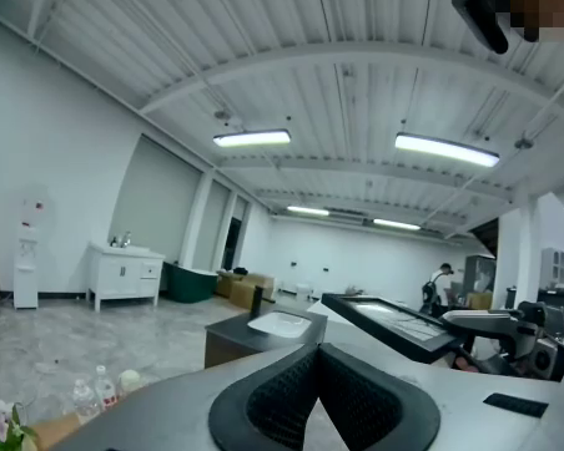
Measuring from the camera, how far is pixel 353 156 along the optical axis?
277.4 centimetres

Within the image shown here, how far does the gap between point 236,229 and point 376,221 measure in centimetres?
380.5

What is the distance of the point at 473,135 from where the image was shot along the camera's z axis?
4.710 ft

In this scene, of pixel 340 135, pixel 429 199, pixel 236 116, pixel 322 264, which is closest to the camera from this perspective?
pixel 236 116

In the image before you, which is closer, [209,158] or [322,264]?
[209,158]

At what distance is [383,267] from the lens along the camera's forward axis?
449.1 cm

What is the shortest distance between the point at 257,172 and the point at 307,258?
2.699 meters

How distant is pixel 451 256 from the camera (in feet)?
12.496

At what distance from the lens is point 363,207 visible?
14.096 feet

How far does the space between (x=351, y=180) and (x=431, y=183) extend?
1.510 meters

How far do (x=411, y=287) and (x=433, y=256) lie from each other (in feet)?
3.491

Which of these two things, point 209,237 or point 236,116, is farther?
point 209,237

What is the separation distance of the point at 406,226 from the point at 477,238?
1.932m

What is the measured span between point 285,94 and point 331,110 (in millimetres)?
558

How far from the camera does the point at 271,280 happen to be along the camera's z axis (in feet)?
13.773

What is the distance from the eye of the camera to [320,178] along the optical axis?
384.7cm

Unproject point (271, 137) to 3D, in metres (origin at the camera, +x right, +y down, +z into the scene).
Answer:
(-0.151, -1.105, 2.328)

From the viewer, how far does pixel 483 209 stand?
261.4 cm

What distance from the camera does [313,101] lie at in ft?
6.518

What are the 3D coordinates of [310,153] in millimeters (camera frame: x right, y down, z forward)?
(443, -1208, 3086)

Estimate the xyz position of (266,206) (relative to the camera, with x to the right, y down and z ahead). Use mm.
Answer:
(-478, -593, 5843)

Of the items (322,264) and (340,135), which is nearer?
(340,135)

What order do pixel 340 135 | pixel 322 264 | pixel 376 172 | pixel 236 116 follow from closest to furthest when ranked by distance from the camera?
pixel 236 116 → pixel 340 135 → pixel 376 172 → pixel 322 264
